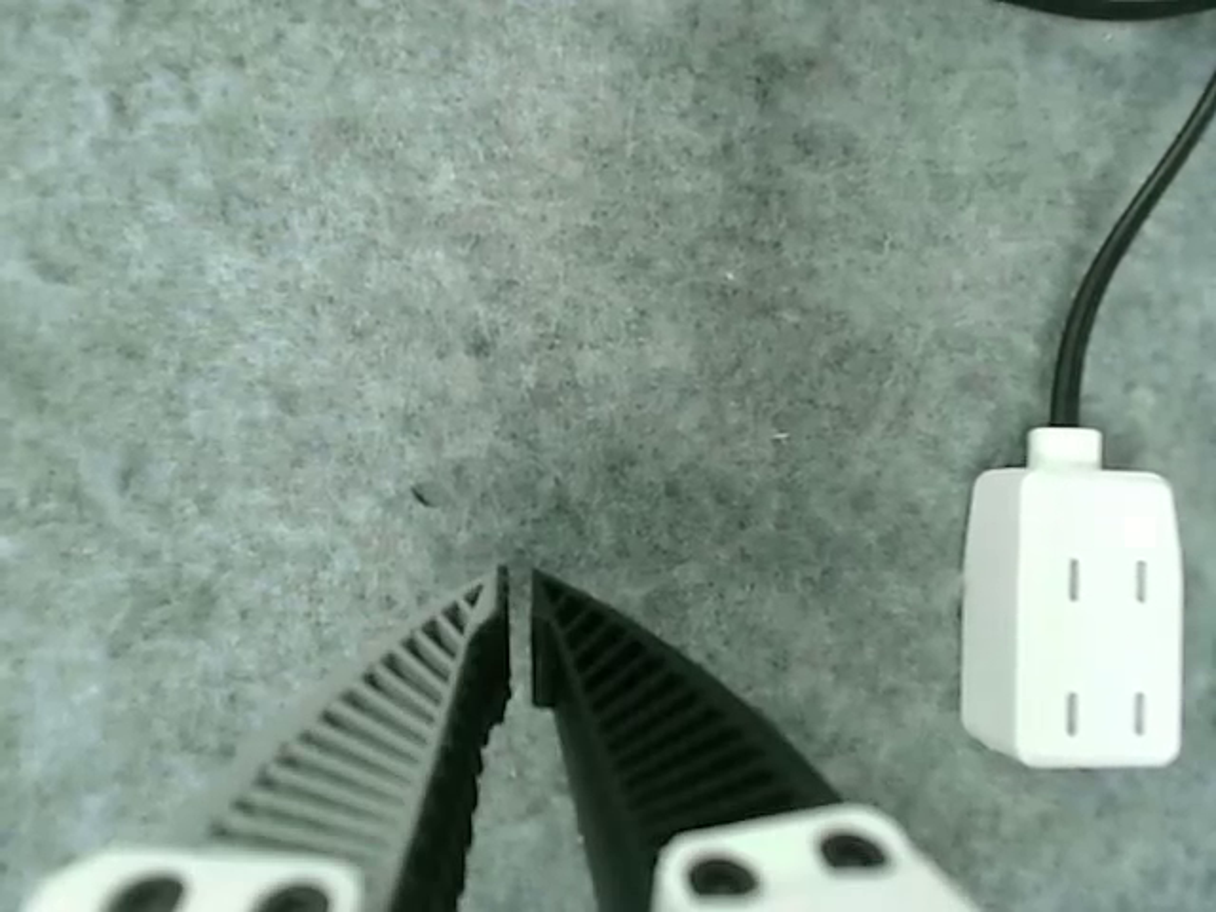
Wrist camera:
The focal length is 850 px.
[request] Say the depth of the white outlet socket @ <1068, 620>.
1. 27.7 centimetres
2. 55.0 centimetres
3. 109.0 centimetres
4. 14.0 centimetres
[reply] 4
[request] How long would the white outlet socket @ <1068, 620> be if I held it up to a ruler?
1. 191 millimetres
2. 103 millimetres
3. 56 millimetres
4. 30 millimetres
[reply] 3
